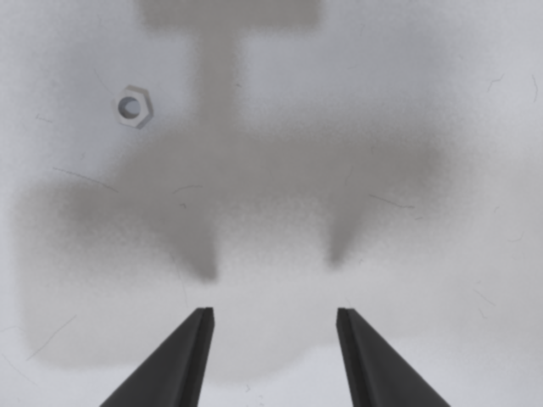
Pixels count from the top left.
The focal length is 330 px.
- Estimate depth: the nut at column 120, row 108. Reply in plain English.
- The nut at column 120, row 108 sits 9.5 centimeters from the camera.
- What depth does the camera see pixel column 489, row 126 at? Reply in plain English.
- From where the picture was taken, pixel column 489, row 126 is about 10.8 centimeters away.
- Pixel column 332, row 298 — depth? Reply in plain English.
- The depth of pixel column 332, row 298 is 10.7 centimeters.
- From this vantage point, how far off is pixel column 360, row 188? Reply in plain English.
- In this image, the depth of pixel column 360, row 188 is roughly 10.6 centimeters.
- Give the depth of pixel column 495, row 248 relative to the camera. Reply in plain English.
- From where the picture was taken, pixel column 495, row 248 is about 11.1 centimeters away.
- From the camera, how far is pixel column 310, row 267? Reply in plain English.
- Pixel column 310, row 267 is at a depth of 10.6 centimeters.
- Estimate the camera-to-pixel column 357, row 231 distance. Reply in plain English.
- The camera sees pixel column 357, row 231 at a depth of 10.7 centimeters.
